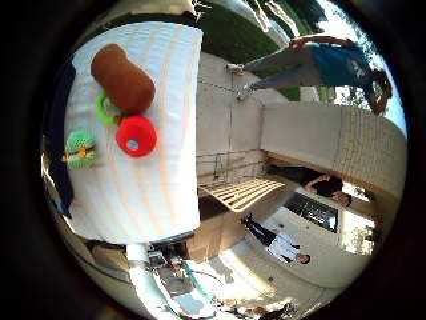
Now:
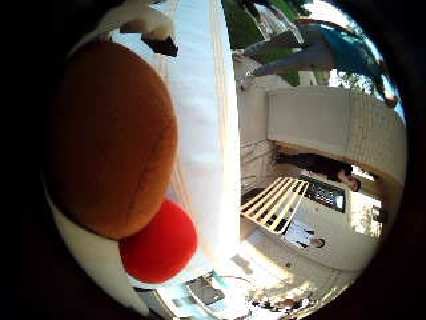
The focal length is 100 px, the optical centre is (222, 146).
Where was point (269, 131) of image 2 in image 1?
[262, 142]
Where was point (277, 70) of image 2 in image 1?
[272, 84]
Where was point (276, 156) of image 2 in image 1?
[267, 167]
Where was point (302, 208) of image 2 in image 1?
[293, 225]
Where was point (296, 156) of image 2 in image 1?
[286, 168]
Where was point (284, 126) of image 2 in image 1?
[275, 137]
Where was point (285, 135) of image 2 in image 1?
[276, 146]
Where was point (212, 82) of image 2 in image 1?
[183, 83]
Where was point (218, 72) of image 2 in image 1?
[187, 79]
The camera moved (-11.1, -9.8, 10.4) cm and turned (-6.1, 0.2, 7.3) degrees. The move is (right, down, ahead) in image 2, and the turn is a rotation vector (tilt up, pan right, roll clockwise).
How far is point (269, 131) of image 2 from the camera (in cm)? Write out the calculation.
Match in image 1: (262, 142)
Lens distortion: small
Corrected for the turn = (262, 142) rotated by (6.1, -0.2, -7.3) degrees = (261, 126)
Disparity in x = 261 - 269 = -8 px, too small to triangulate
Estimated depth ~ 149.6 cm
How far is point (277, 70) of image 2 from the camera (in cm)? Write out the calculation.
Match in image 1: (272, 84)
Lens distortion: too large to triangulate
Estimated depth ~ 77.8 cm
